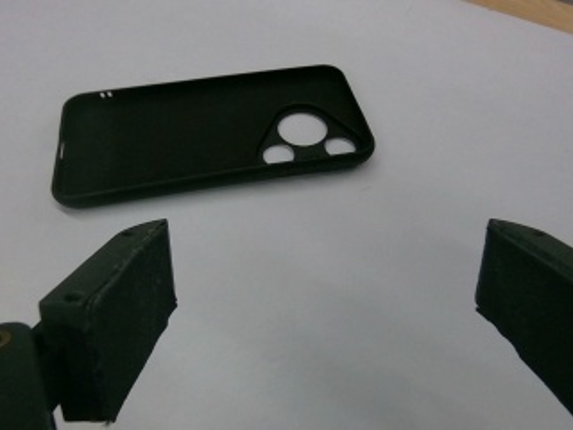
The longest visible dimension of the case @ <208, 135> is 173 mm.
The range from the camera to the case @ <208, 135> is 223 mm.
